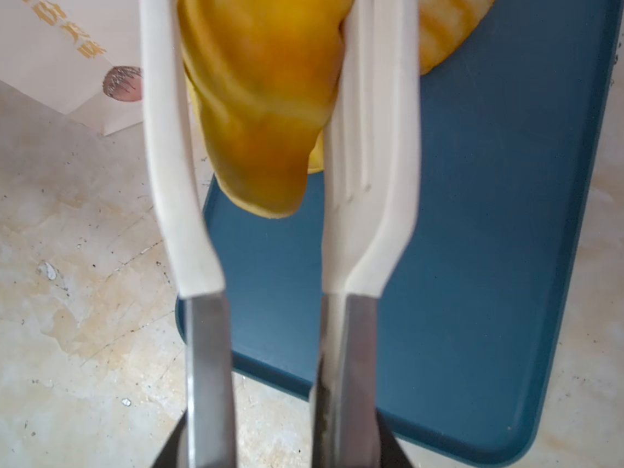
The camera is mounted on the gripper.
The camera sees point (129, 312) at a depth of 301 millimetres.
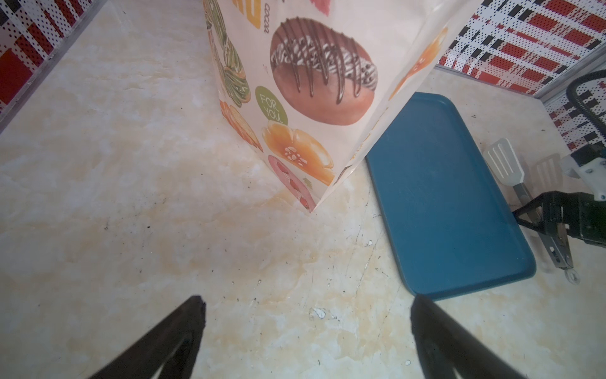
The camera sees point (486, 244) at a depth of 365 millimetres.
